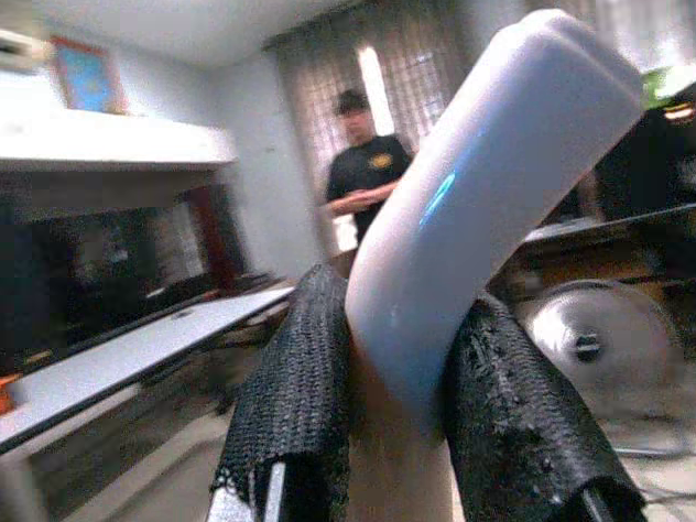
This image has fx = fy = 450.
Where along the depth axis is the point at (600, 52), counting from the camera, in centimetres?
6.8 centimetres
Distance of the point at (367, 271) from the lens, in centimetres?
7.5 centimetres
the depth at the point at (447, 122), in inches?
2.9 inches
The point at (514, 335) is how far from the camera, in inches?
2.7 inches
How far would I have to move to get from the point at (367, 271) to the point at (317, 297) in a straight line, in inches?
0.4 inches
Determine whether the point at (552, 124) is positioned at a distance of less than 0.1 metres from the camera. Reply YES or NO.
YES
